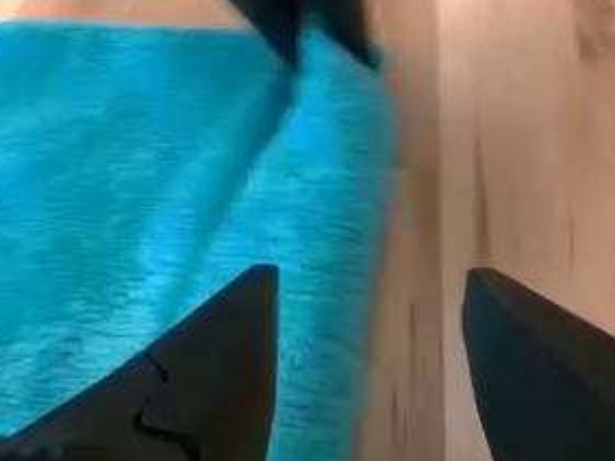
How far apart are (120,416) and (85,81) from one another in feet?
0.637

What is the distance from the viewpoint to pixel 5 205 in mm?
215

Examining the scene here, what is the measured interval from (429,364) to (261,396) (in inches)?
3.48

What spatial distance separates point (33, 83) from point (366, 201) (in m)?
0.127

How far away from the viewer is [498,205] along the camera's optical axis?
0.610 feet

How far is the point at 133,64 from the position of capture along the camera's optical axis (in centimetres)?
23.6

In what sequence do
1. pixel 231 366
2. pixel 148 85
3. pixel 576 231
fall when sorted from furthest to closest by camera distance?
pixel 148 85 → pixel 576 231 → pixel 231 366

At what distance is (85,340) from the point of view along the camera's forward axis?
0.616ft

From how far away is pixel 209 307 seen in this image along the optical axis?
3.50 inches

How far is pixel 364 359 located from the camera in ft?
0.562

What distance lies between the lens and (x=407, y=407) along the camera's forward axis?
0.164m

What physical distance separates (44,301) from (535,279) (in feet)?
0.428

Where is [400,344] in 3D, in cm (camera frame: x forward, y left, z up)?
(17.2, -2.3, -2.7)

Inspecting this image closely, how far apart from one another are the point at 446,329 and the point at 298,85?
90mm

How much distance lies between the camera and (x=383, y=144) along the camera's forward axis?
201 millimetres

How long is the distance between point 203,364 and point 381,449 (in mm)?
98

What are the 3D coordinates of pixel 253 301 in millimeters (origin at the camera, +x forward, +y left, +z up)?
(91, 7, -9)

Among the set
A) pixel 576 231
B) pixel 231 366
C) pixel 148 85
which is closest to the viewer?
pixel 231 366

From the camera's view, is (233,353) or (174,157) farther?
(174,157)

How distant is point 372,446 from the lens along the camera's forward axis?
0.161 metres

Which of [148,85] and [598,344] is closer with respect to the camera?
[598,344]

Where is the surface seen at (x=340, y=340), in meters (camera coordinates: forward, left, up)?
(0.173, -0.008, -0.026)

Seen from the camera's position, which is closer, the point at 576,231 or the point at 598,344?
the point at 598,344
